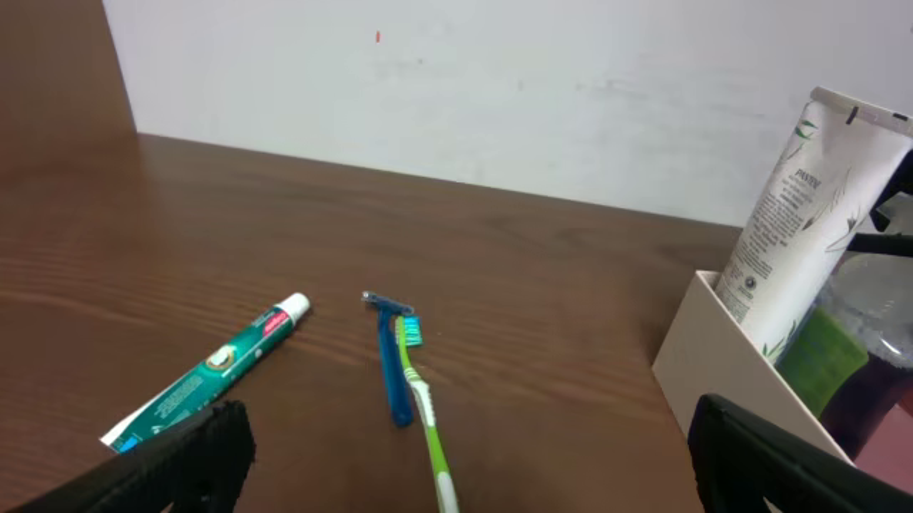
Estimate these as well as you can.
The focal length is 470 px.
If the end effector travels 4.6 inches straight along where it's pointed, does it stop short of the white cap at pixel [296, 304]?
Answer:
Yes.
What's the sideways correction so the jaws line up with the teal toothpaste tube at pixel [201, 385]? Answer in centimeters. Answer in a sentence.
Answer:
The lateral move that lines the hand up with the teal toothpaste tube at pixel [201, 385] is 15.8 centimeters to the left.
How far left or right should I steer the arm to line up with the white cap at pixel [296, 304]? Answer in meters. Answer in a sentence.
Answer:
To line the gripper up with the white cap at pixel [296, 304], it needs to move 0.123 meters to the left.
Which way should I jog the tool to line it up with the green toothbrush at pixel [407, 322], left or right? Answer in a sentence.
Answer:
Relative to my fingers, the green toothbrush at pixel [407, 322] is on my left.
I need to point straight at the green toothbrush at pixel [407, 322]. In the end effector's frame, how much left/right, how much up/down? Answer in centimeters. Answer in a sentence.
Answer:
The sideways and vertical offset from the gripper's axis to the green toothbrush at pixel [407, 322] is 4.0 centimeters to the left and 13.1 centimeters down.
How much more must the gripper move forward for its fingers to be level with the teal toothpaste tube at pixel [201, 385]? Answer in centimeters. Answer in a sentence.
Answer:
The teal toothpaste tube at pixel [201, 385] lies ahead of the gripper tips, along the gripper axis, by 14.8 centimeters.
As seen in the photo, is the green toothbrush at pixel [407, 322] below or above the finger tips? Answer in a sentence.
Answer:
In the photo, the green toothbrush at pixel [407, 322] is above the finger tips.
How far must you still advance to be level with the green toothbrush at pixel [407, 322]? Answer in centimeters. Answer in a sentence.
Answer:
For the fingertips to be even with the green toothbrush at pixel [407, 322], the arm must advance 22.9 centimeters.
